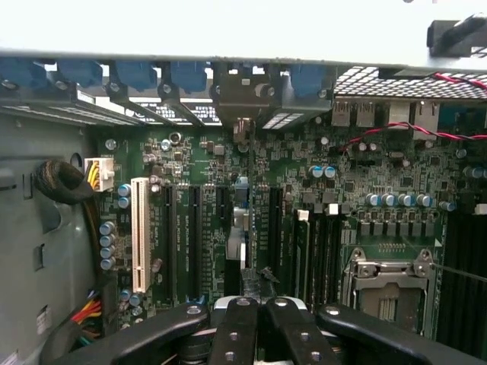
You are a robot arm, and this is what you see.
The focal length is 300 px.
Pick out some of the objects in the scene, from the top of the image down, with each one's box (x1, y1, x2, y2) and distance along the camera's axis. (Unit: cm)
blue plastic clip: [0, 57, 48, 89], 10.4 cm
blue plastic clip: [57, 59, 103, 87], 10.5 cm
blue plastic clip: [116, 61, 158, 91], 10.5 cm
blue plastic clip: [170, 62, 207, 94], 10.5 cm
blue plastic clip: [290, 65, 326, 97], 10.7 cm
white power connector: [84, 157, 115, 192], 20.9 cm
black cable bundle: [34, 160, 94, 205], 17.0 cm
blue capacitor: [324, 166, 336, 179], 22.4 cm
white PCI slot: [131, 178, 151, 293], 21.6 cm
blue capacitor: [117, 184, 131, 197], 22.2 cm
black memory slot: [186, 186, 202, 300], 23.3 cm
black memory slot: [161, 186, 177, 299], 22.8 cm
black memory slot: [216, 186, 231, 228], 22.6 cm
black memory slot: [268, 187, 283, 278], 22.3 cm
blue capacitor: [118, 197, 130, 209], 22.3 cm
blue capacitor: [99, 234, 115, 247], 22.5 cm
blue capacitor: [100, 257, 116, 271], 22.6 cm
blue capacitor: [119, 289, 132, 302], 23.0 cm
blue capacitor: [129, 294, 142, 306], 23.1 cm

